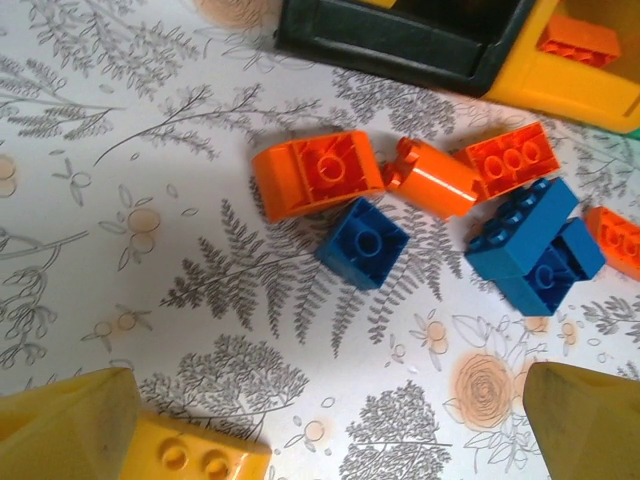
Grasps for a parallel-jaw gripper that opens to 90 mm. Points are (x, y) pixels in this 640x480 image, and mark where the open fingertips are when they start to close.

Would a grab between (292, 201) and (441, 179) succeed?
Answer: No

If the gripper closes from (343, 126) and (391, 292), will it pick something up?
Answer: Yes

